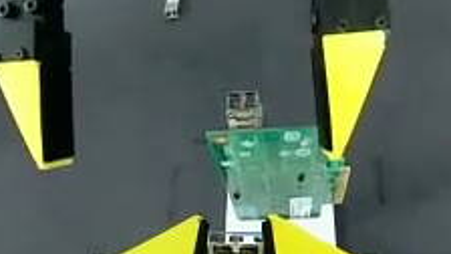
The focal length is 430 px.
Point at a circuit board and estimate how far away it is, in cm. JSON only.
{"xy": [280, 172], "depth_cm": 21.5}
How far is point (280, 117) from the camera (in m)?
0.358
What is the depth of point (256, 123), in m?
0.184
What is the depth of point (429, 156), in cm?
31.6
